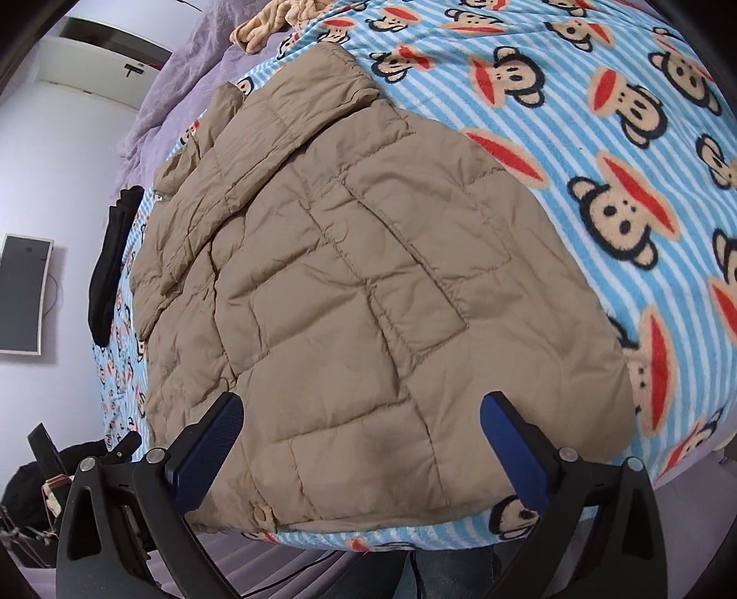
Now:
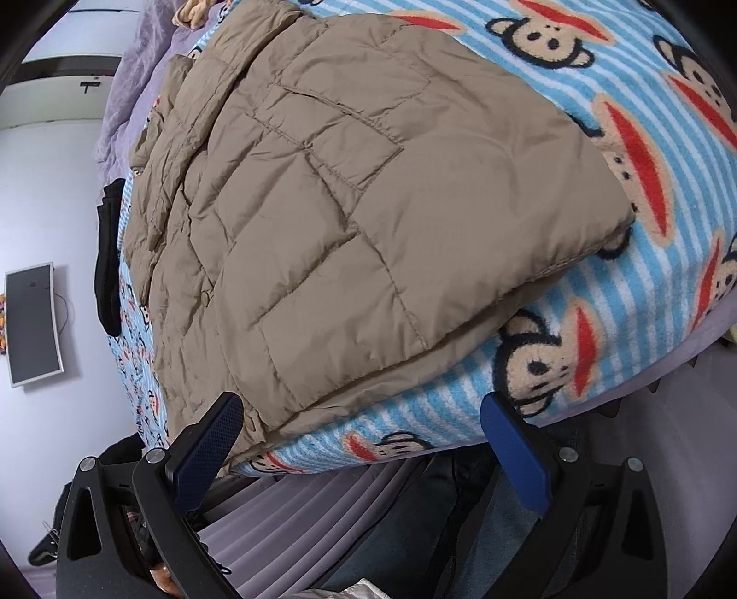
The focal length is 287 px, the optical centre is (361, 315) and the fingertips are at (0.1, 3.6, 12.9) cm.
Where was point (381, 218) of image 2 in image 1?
[435, 395]
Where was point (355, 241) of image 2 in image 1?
[405, 408]
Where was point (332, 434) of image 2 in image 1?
[339, 535]
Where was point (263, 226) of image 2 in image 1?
[307, 351]
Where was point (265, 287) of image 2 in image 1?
[303, 415]
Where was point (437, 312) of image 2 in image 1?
[469, 491]
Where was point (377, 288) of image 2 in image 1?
[418, 455]
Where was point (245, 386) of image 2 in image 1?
[265, 489]
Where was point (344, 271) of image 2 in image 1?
[390, 431]
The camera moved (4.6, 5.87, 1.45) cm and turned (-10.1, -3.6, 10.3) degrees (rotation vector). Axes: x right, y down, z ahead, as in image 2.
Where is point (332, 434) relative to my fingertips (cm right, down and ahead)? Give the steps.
Match in image 1: (339, 535)
Lens distortion: too large to triangulate
Estimated depth ~ 20.3 cm
Right of the camera ~ -2.2 cm
Down from the camera ~ 9.0 cm
From the fingertips = (right, down, depth) - fingertips = (-2.2, 9.0, 20.3) - (0.1, 3.6, 12.9) = (-2.3, 5.4, 7.4) cm
Between the fingers? no
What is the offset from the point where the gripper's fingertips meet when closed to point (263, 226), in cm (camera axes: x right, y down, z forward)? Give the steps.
Match in image 1: (307, 351)
Lens distortion: too large to triangulate
Estimated depth ~ 18.5 cm
Right of the camera ~ -6.8 cm
Down from the camera ~ -6.2 cm
From the fingertips = (right, down, depth) - fingertips = (-6.8, -6.2, 18.5) - (0.1, 3.6, 12.9) = (-6.9, -9.8, 5.6) cm
Between the fingers? no
